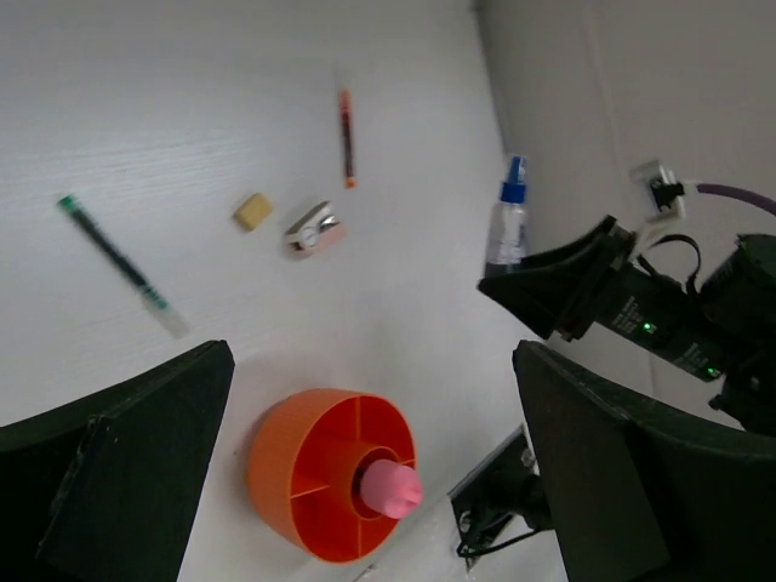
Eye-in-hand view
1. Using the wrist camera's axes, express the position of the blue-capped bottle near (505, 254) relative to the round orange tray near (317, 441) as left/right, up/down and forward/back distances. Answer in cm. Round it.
right by 17, up by 17, back by 1
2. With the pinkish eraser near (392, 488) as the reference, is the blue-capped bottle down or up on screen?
up
